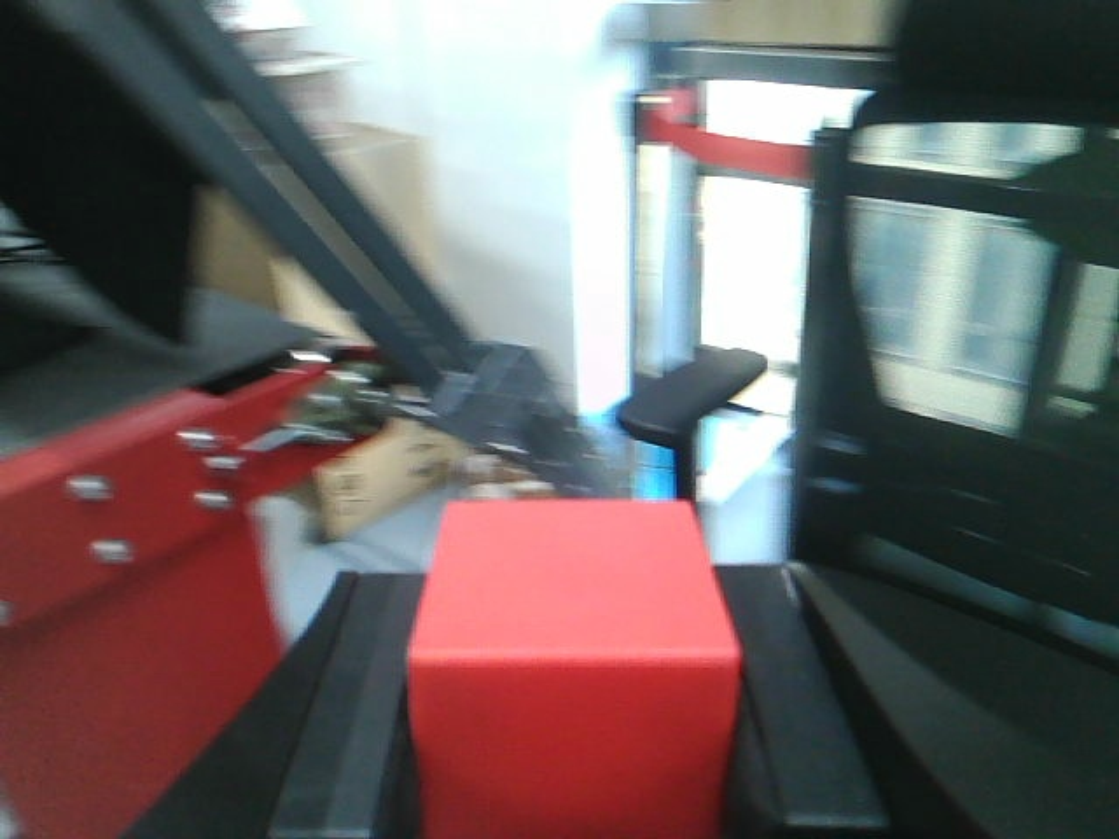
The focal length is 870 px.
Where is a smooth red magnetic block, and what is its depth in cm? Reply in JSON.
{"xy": [574, 672], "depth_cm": 8.3}
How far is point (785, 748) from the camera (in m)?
0.083
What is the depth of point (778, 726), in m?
0.086
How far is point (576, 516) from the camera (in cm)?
10.7
